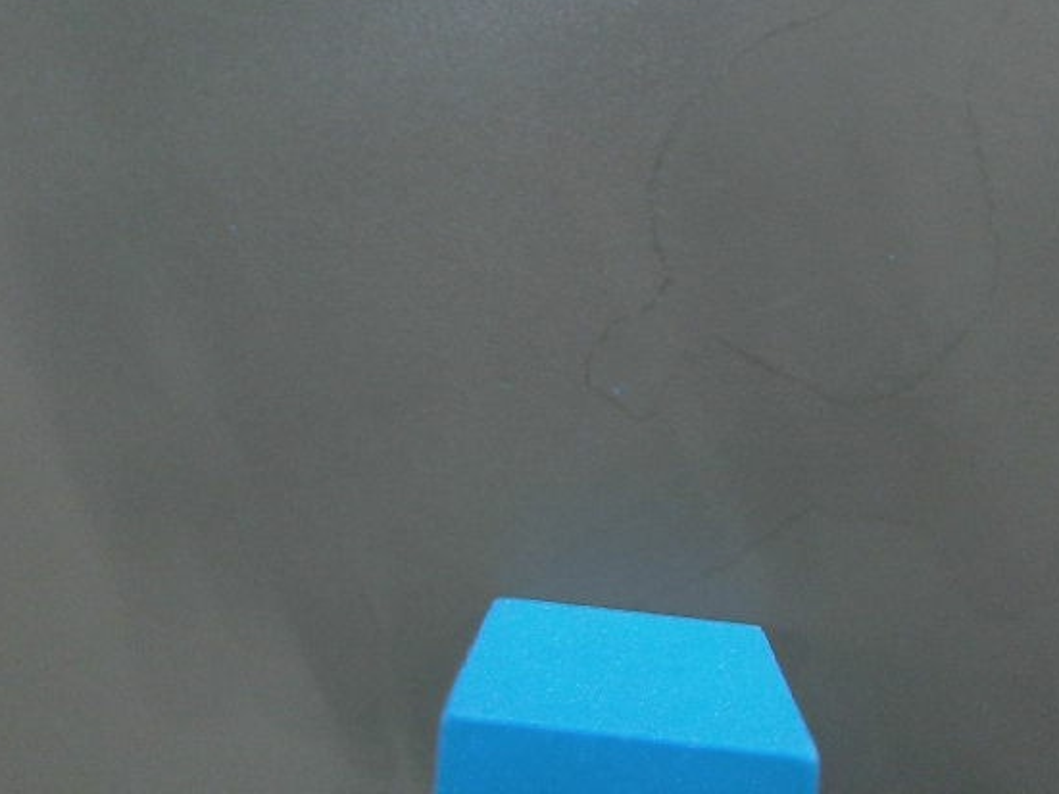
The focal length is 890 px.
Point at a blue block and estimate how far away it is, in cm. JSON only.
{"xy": [573, 698], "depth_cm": 12.9}
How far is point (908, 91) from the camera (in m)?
0.165
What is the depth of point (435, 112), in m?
0.169
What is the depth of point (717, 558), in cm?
16.8
